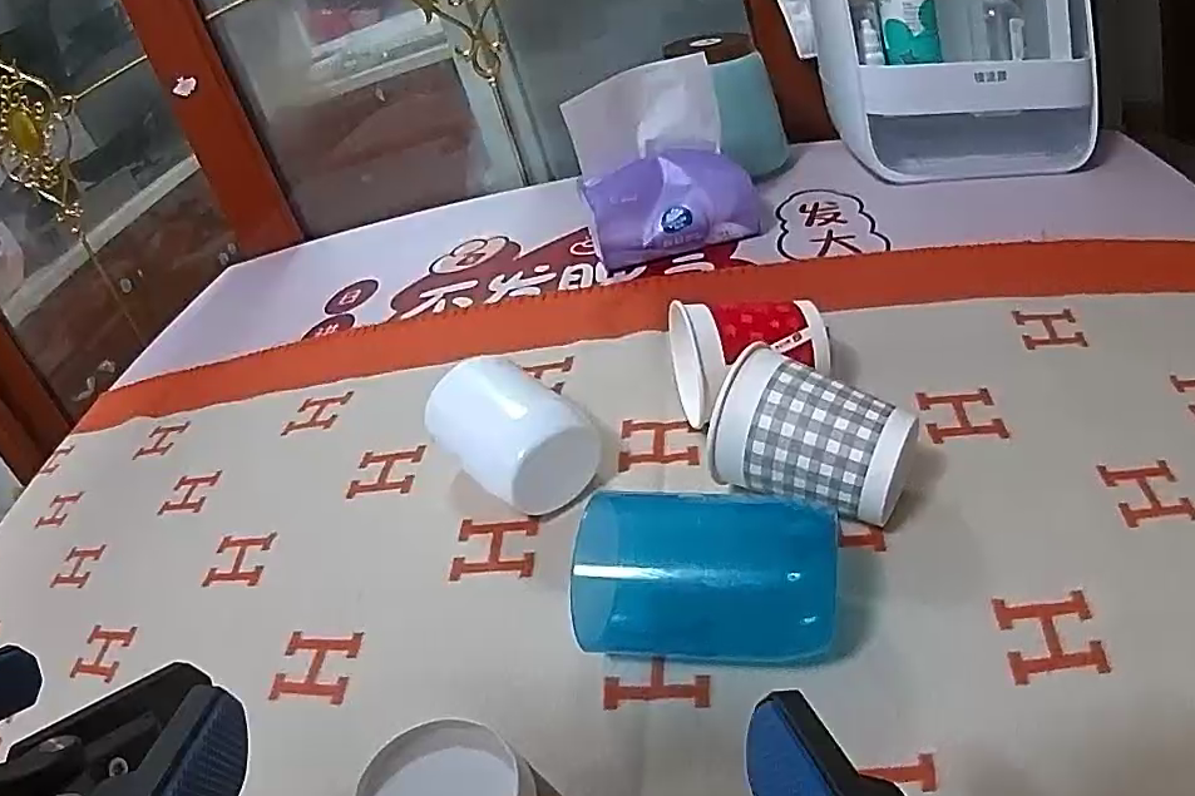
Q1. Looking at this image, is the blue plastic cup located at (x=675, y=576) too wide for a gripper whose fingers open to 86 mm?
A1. no

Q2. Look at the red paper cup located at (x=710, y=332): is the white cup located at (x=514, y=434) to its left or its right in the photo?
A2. left

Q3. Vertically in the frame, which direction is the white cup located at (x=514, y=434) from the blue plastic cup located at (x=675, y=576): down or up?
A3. up

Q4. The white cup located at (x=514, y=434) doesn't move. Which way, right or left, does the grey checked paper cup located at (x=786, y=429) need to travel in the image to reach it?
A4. left

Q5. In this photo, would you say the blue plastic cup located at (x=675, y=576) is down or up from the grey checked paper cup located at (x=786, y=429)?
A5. down

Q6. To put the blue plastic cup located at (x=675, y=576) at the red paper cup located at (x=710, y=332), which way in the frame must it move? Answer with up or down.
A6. up

